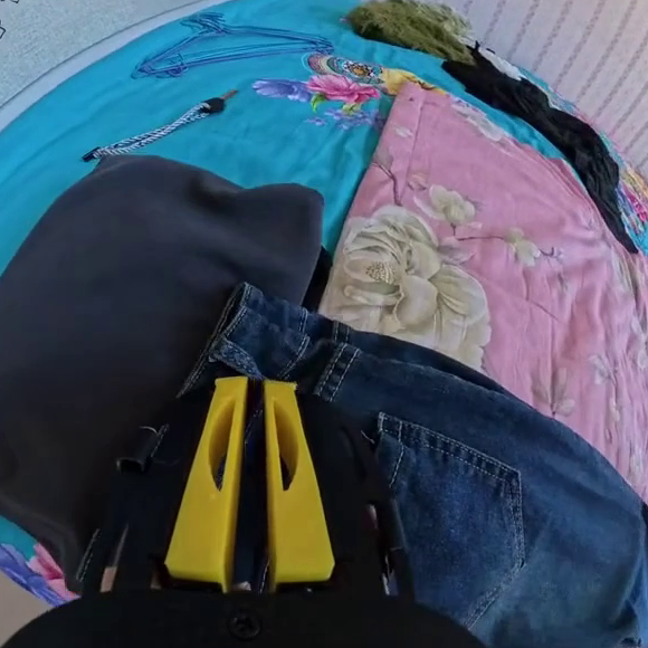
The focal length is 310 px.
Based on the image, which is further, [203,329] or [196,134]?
[196,134]

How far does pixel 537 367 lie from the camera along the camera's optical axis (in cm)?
29.0

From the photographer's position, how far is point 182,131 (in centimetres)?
34.6

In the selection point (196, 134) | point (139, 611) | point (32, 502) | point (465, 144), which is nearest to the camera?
point (139, 611)

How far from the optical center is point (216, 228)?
22.3 centimetres

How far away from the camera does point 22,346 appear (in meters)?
0.147

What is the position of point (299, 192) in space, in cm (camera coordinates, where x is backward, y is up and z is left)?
(-24.8, 10.7, 1.6)

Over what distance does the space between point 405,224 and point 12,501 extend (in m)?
0.420

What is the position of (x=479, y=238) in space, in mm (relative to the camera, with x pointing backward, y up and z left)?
(-348, 103, -183)

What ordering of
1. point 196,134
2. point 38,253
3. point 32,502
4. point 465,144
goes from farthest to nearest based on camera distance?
point 465,144, point 196,134, point 38,253, point 32,502

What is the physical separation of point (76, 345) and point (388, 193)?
0.334 metres

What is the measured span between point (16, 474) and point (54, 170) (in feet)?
1.158

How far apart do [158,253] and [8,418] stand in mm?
156

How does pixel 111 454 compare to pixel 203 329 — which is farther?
pixel 203 329

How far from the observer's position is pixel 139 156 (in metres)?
0.236

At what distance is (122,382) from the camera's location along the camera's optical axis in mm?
159

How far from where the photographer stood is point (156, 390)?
0.163 meters

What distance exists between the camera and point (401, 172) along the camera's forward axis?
1.205ft

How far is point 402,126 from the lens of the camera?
42.1 centimetres

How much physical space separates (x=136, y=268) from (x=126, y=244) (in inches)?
0.97

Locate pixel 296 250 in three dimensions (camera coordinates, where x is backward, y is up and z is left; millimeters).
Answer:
(-233, 55, 19)

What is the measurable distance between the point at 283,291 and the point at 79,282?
0.145m

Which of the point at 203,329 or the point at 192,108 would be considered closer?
the point at 203,329
